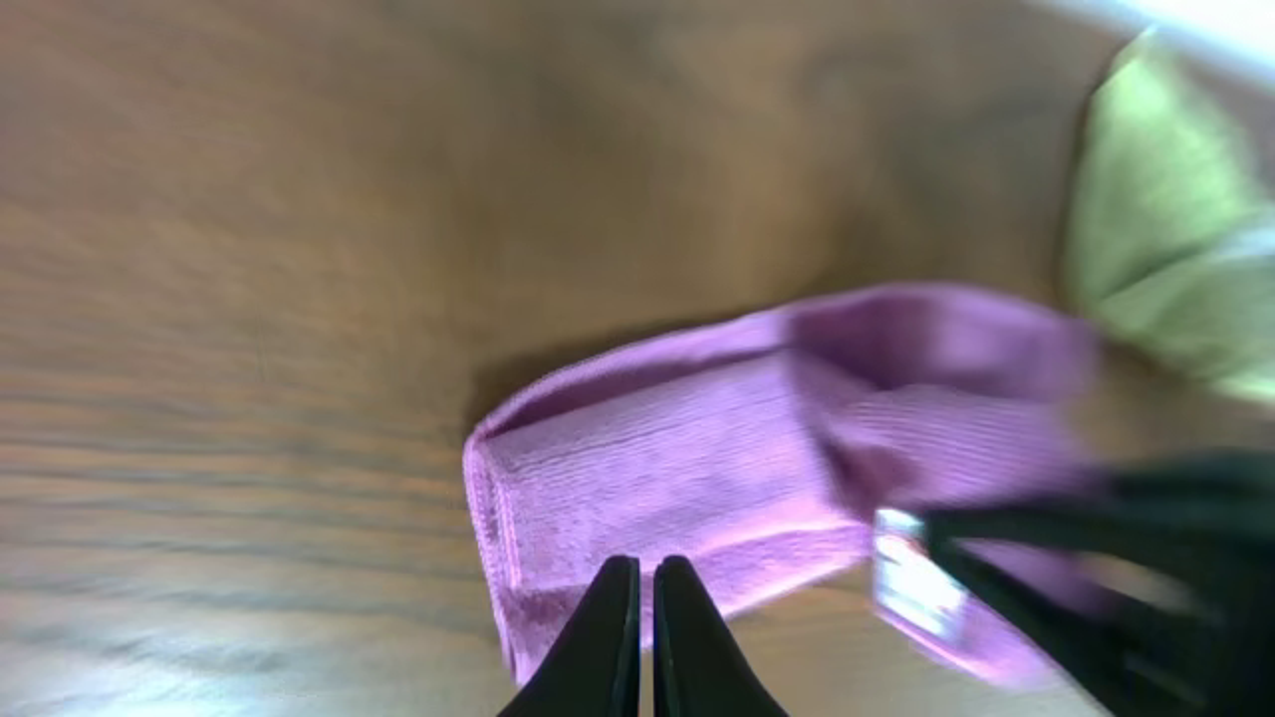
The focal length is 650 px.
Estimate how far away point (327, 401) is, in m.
0.220
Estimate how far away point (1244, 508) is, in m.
0.131
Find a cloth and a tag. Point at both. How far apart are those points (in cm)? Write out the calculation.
Cloth: at (714, 447), depth ≈ 25.7 cm
Tag: at (919, 594), depth ≈ 19.5 cm
Offset in the image plane ≈ 6.7 cm
Depth offset = 25.7 − 19.5 = 6.2 cm
Total distance = √(offset in the image plane² + depth offset²) = √(6.7² + 6.2²) = 9.1 cm
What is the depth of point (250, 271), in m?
0.214
